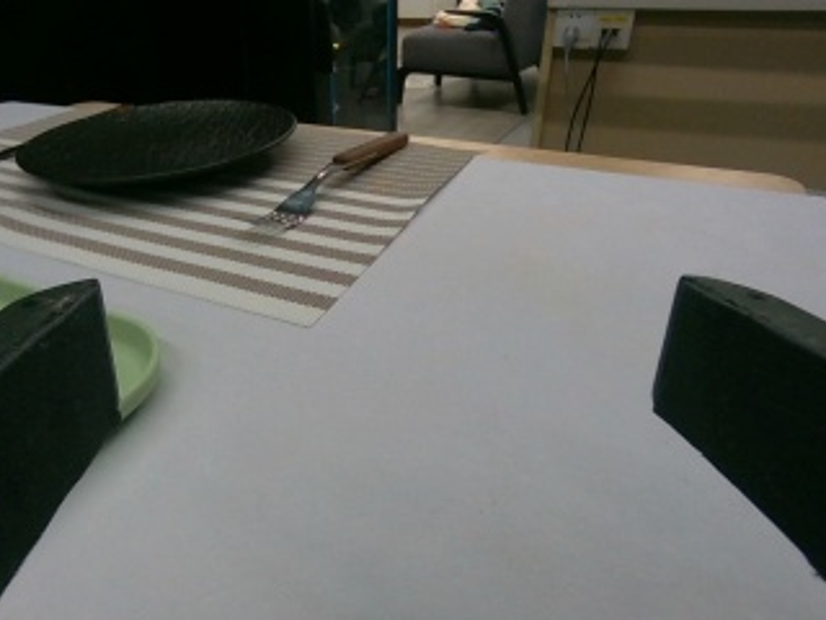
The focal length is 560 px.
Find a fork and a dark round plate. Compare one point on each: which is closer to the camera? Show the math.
Fork: at (295, 210), depth ≈ 35.2 cm
Dark round plate: at (169, 140), depth ≈ 46.4 cm
Comparison: 35.2 < 46.4
Answer: fork
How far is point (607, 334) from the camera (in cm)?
23.1
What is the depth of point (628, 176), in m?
0.378
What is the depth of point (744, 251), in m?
0.282
